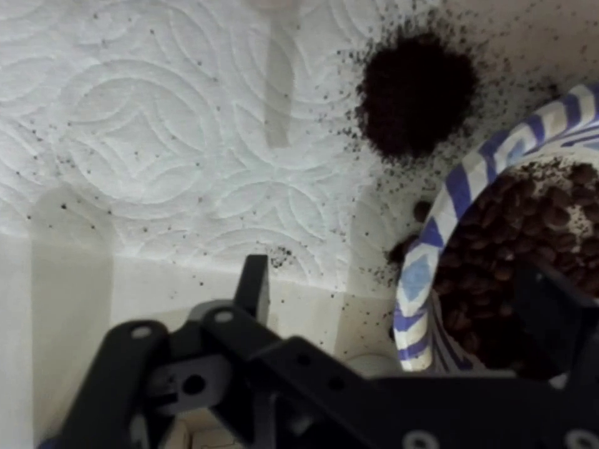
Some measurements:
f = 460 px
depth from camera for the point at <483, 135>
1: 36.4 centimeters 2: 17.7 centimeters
2: 17.7 centimeters

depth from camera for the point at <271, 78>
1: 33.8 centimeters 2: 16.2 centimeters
2: 16.2 centimeters

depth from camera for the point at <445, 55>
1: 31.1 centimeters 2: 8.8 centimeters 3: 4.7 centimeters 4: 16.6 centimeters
4: 16.6 centimeters

